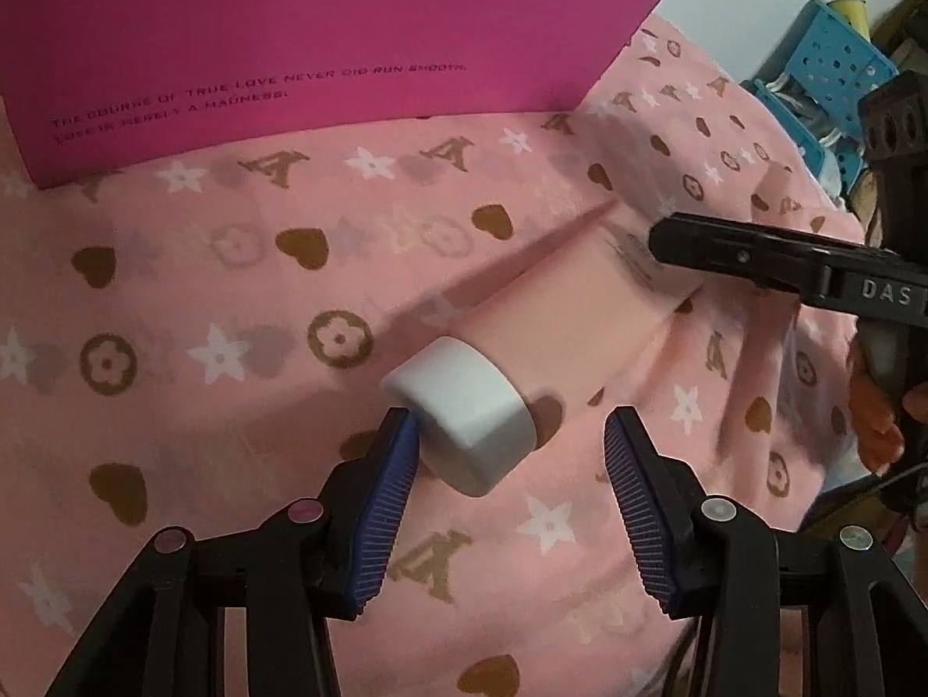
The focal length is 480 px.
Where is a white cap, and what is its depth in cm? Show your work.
Position in the image: (479, 431)
Endpoints: (418, 353), (505, 474)
Size in the image = √((505 − 418)² + (474 − 353)²) = 149 px
Actual size ≈ 3.9 cm
Distance from the camera = focal length × actual size / size in the image = 480 × 3.9 / 149 = 12.6 cm
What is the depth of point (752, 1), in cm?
58.9
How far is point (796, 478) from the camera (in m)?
0.19
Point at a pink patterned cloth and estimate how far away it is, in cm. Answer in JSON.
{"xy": [119, 357], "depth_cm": 10.9}
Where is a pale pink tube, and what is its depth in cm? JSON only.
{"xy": [492, 389], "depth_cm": 12.3}
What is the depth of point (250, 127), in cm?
16.4
